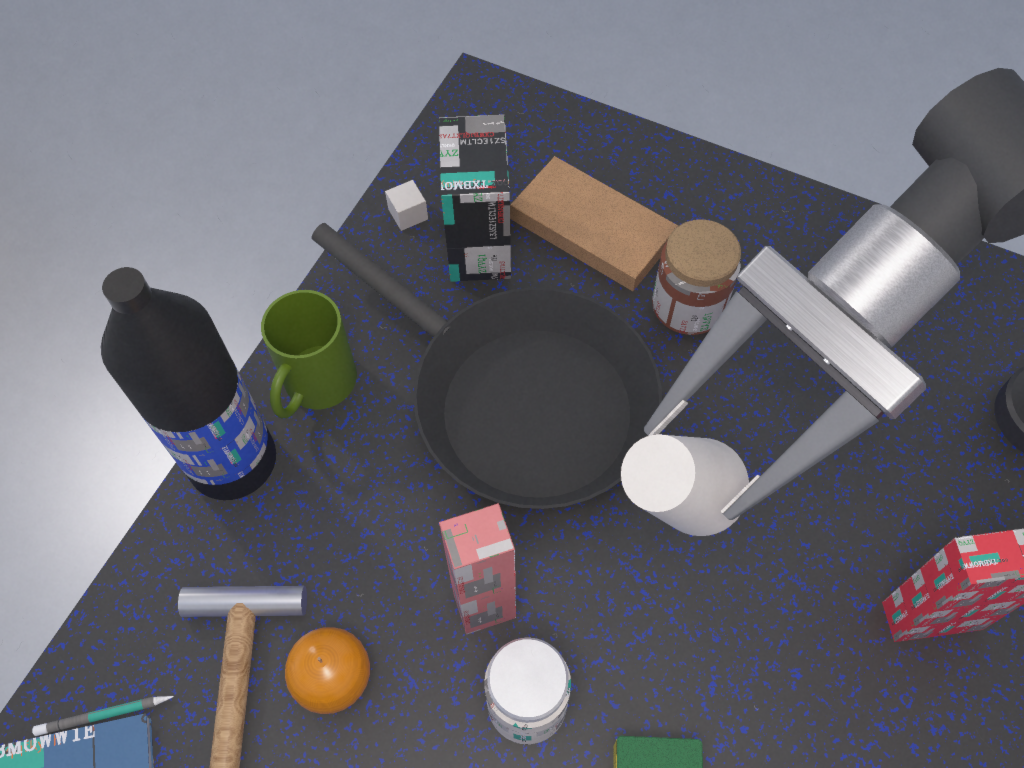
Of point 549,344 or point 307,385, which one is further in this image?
point 549,344

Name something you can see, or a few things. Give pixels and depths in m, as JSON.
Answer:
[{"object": "mug", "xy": [304, 334], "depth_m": 1.039}, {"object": "box", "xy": [481, 567], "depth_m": 0.775}]

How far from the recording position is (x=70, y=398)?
5.903 feet

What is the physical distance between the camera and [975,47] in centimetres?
217.1

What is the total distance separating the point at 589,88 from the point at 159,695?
62.16 inches

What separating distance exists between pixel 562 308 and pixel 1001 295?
47.0 cm

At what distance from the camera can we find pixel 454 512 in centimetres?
98.4

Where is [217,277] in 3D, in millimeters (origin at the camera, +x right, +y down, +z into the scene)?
(-549, -198, 1915)

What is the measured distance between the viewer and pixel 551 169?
45.00 inches

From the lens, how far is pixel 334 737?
88.8 cm

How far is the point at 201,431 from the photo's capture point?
861 millimetres

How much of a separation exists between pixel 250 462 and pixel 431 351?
0.204 m

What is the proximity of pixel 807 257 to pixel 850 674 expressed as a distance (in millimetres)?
446

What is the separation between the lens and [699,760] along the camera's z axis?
0.840 metres

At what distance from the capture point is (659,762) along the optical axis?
2.755 feet

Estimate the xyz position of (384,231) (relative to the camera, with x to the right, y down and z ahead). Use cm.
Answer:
(-14.1, -16.9, 113.7)

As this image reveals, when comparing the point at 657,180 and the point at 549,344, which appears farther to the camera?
the point at 657,180
